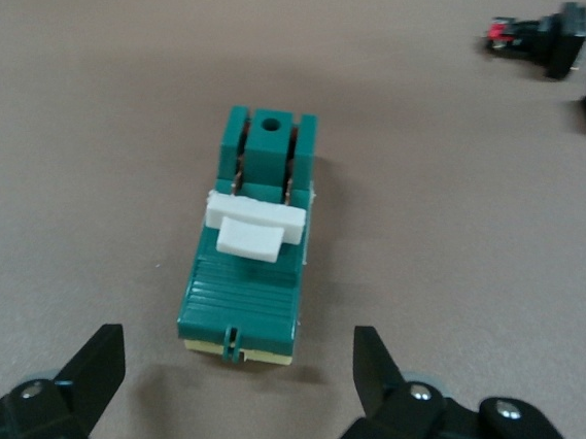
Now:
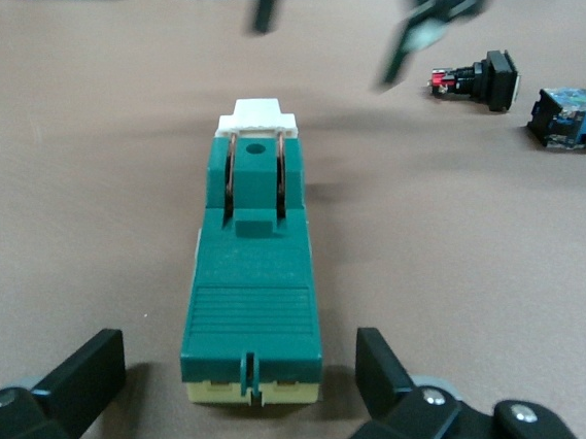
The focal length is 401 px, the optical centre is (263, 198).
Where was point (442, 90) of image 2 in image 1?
[497, 45]
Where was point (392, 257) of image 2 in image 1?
[391, 237]
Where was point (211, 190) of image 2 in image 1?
[223, 163]
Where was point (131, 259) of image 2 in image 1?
[150, 208]
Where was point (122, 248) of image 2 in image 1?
[142, 196]
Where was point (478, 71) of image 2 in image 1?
[543, 28]
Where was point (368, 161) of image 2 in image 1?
[393, 126]
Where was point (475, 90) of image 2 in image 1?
[534, 49]
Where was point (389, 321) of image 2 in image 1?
[371, 301]
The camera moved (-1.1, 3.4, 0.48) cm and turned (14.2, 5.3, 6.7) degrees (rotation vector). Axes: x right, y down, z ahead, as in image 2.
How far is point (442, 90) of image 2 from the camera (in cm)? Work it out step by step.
Match in image 1: (497, 45)
Lens distortion: small
With the camera's turn undone = (497, 45) rotated by (-14.2, -5.3, -6.7) degrees = (425, 134)
Shift in y = 134 - 90 = 44 px
Pixels from centre = 134 - 198 = -64 px
Depth = (focal length * move down - pixels from centre * move ahead) / shift = (401 * 3.4 - (-64) * 0.48) / 44 = (1363.4 - (-30.72)) / 44 = 1394.12 / 44 = 31.7 cm
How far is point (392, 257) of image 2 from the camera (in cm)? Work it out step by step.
Match in image 1: (391, 237)
Lens distortion: small
With the camera's turn undone = (391, 237) rotated by (-14.2, -5.3, -6.7) degrees = (366, 325)
Shift in y = 325 - 257 = 68 px
Pixels from centre = 325 - 198 = 127 px
Depth = (focal length * move down - pixels from centre * move ahead) / shift = (401 * 3.4 - 127 * 0.48) / 68 = (1363.4 - 60.96) / 68 = 1302.44 / 68 = 19.2 cm
